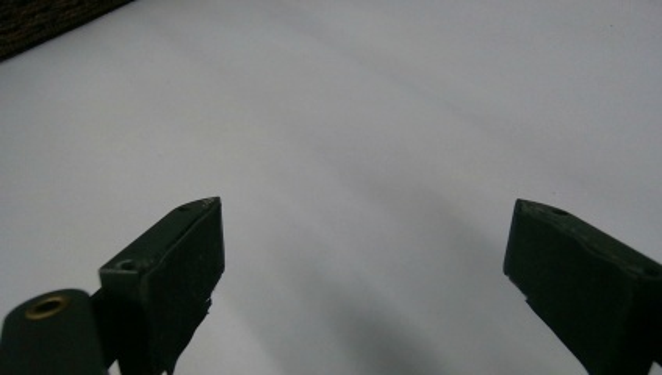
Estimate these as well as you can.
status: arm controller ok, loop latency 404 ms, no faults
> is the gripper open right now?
yes, it's open
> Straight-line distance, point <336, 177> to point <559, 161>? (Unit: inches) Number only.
4.7
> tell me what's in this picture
two dark gripper fingers are spread apart over a plain, pale surface with soft shadows, and a bit of something dark brown and rough shows in the top left corner.
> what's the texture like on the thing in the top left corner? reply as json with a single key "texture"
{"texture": "rough"}
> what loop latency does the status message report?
404 ms
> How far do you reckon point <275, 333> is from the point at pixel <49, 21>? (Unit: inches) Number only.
13.3
